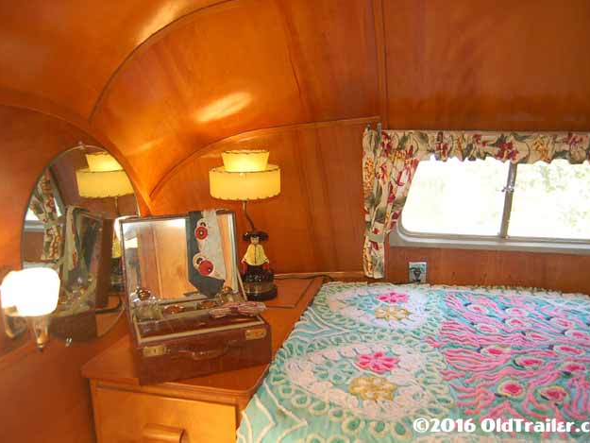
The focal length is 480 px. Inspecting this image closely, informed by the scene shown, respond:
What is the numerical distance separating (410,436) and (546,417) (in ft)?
1.54

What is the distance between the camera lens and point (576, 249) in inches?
99.8

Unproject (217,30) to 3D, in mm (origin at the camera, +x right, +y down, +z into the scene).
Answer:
(-313, -772, 1950)

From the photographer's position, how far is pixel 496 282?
266 cm

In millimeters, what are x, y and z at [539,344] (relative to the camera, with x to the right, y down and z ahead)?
(1034, 519, 2021)

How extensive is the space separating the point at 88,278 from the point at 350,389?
3.47 feet

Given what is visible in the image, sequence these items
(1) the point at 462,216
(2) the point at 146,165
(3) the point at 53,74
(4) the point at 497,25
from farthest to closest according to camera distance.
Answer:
(1) the point at 462,216
(2) the point at 146,165
(4) the point at 497,25
(3) the point at 53,74

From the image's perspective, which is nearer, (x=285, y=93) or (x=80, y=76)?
(x=80, y=76)

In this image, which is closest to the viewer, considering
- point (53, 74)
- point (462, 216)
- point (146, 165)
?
point (53, 74)

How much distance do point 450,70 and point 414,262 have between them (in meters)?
1.07

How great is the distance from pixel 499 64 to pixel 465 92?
0.20 m

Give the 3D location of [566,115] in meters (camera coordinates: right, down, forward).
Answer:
(1.30, -0.51, 2.29)

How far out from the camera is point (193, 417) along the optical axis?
172 centimetres

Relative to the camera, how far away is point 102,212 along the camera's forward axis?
1927 millimetres

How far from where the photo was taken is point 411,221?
2788 millimetres

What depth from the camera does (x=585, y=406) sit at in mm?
1602

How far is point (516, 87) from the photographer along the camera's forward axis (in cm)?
219

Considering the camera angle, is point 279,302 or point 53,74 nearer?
point 53,74

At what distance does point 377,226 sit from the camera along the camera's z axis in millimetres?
2603

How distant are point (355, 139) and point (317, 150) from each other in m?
0.21

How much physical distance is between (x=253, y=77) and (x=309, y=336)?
3.93 ft

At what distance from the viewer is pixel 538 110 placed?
2291 mm
